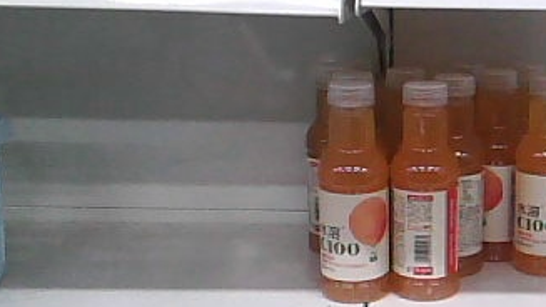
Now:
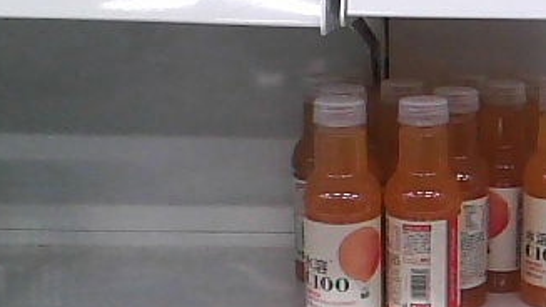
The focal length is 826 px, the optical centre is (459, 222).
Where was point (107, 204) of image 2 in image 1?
[135, 183]
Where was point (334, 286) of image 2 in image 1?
[346, 250]
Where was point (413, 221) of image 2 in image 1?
[416, 191]
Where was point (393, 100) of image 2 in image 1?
[397, 85]
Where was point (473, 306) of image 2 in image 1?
[470, 272]
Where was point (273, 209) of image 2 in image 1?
[287, 188]
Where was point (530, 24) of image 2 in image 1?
[522, 18]
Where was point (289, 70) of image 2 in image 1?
[303, 60]
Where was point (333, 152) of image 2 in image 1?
[344, 130]
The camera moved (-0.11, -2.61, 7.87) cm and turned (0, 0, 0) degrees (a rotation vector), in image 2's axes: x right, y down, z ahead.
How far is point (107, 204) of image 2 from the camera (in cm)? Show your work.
Same point in image 1: (135, 183)
Lens distortion: small
Corrected for the turn = (135, 183) rotated by (0, 0, 0) degrees = (135, 183)
Parallax in x = 135 - 107 = 28 px
Pixels from centre = 135 - 459 = -324 px
Depth = (focal length × move right - pixels from centre × move ahead) / parallax = (826 × (-0.11) - (-324) × 7.87) / 28 = (-90.86 - (-2549.88)) / 28 = 2459.02 / 28 = 87.8 cm
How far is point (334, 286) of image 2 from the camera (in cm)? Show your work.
Same point in image 1: (346, 250)
Lens distortion: small
Corrected for the turn = (346, 250) rotated by (0, 0, 0) degrees = (346, 250)
Parallax in y = 250 - 286 = -36 px
Pixels from centre = 250 - 222 = 28 px
Depth = (focal length × move down - pixels from centre × move ahead) / parallax = (826 × (-2.61) - 28 × 7.87) / (-36) = (-2155.86 - 220.36) / (-36) = -2376.22 / (-36) = 66.0 cm
